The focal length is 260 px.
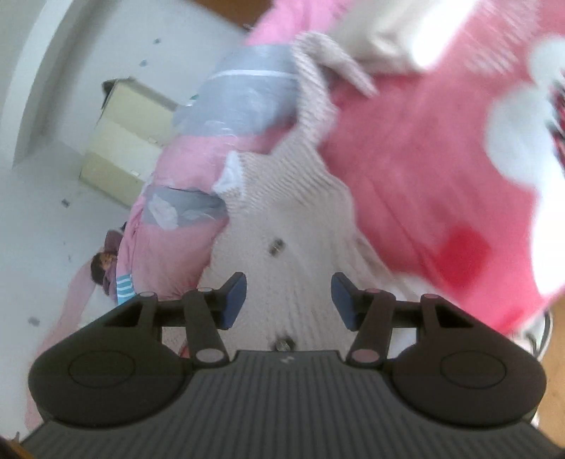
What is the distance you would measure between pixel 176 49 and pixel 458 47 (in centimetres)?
270.0

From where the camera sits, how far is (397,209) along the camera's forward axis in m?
0.253

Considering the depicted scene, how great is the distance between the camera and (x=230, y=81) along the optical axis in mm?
523

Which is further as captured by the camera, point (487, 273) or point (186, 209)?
point (186, 209)

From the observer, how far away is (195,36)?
202.0 centimetres

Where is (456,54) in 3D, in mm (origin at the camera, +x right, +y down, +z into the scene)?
(230, -231, 252)

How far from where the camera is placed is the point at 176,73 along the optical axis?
7.129 ft

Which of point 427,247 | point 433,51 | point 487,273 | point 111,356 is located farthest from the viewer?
point 433,51

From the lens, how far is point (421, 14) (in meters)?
0.234

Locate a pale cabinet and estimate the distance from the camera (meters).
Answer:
(123, 141), 2.212 meters

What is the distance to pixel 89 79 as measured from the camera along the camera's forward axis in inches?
76.75

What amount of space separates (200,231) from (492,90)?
724 millimetres

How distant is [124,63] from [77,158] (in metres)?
1.271

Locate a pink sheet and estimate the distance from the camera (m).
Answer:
(417, 184), 0.246 m

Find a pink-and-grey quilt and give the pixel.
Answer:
[197, 197]

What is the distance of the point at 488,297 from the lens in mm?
150

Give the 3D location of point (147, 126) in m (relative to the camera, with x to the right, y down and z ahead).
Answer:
(-1.403, -0.951, 2.233)

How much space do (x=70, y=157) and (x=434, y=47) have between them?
3.497 metres

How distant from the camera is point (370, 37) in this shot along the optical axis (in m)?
0.283

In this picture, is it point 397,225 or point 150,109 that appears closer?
point 397,225
